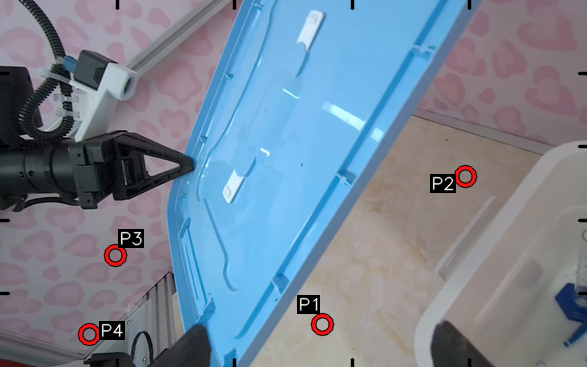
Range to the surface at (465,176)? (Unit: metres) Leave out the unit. 0.452
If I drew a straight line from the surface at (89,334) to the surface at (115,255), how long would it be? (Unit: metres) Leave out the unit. 0.223
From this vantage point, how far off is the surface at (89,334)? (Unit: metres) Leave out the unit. 0.762
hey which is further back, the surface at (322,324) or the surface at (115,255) surface at (115,255)
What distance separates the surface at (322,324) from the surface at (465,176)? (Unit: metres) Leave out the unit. 0.333
